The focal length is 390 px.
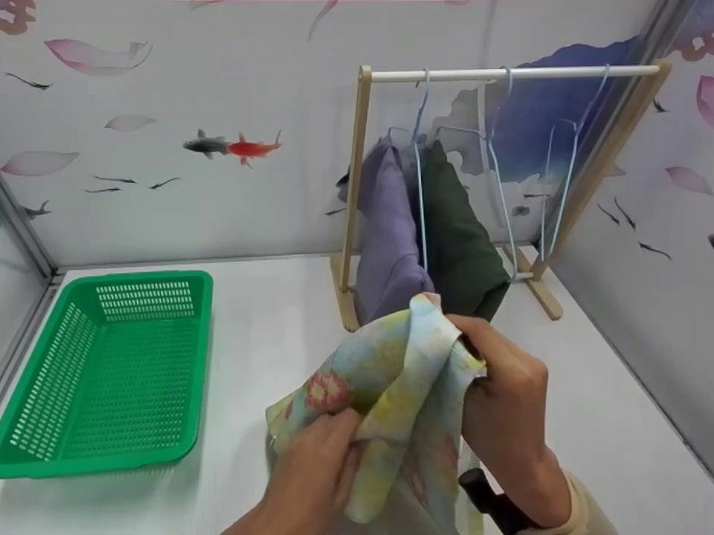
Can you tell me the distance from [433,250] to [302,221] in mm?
329

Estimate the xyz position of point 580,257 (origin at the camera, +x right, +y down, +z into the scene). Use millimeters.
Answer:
(503, -24, 965)

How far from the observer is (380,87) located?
0.767 m

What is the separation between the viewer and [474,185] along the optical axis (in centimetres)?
92.2

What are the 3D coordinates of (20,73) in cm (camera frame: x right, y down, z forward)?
(-54.9, -32.0, 58.5)

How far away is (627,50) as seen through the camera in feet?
2.550

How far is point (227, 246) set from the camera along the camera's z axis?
930mm

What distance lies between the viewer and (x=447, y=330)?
0.308 m

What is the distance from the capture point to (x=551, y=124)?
0.848 m

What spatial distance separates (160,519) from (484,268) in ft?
1.926

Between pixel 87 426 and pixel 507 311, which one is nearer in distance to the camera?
pixel 87 426

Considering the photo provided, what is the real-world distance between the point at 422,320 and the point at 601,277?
75.2 centimetres

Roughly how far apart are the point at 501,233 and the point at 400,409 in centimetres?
81.4

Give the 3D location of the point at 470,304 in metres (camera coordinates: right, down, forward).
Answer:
(0.171, 0.057, 0.627)

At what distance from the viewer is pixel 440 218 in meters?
0.724

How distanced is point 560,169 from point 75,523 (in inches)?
43.40

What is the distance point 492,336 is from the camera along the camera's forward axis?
0.307m

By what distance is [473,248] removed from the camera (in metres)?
0.642

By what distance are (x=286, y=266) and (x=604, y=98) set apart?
72.4cm
